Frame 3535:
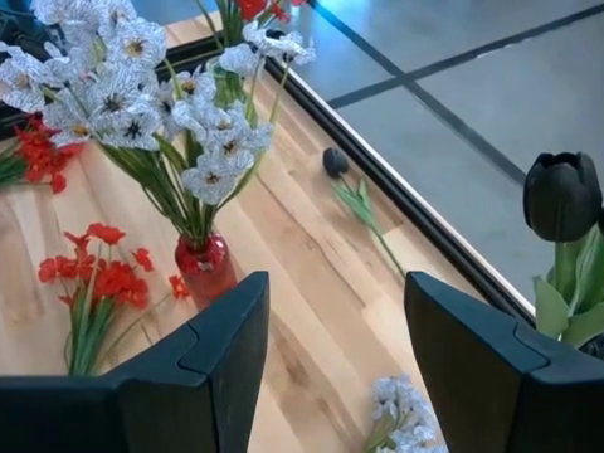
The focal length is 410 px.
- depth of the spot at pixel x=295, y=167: 61 cm
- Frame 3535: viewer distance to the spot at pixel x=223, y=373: 6 cm
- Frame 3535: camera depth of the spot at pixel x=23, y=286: 49 cm
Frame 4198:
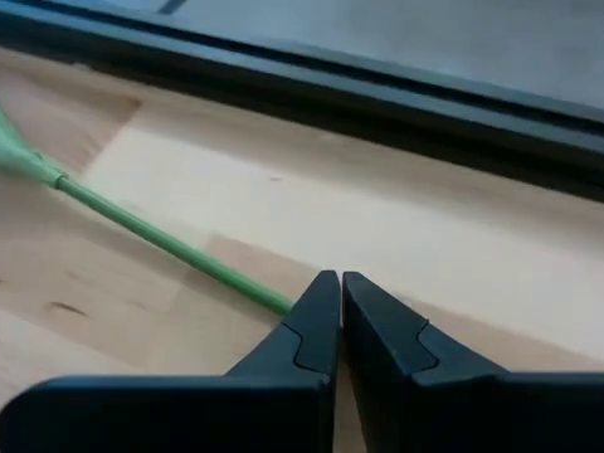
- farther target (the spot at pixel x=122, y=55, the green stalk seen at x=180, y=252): the spot at pixel x=122, y=55
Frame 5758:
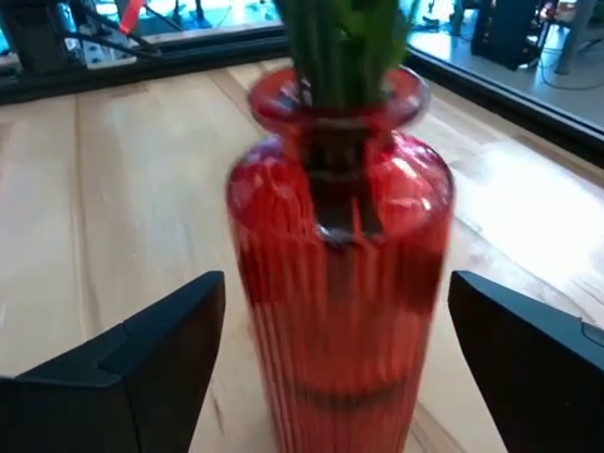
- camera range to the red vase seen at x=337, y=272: 8 cm
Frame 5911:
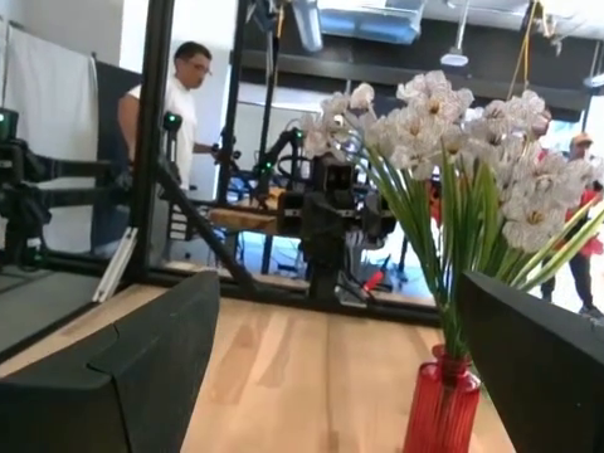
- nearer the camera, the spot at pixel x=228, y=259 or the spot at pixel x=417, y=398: the spot at pixel x=417, y=398
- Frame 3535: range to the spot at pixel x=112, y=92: 21 cm
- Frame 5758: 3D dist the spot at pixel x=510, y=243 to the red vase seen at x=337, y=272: 20 cm
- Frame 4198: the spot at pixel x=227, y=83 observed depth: 15 cm
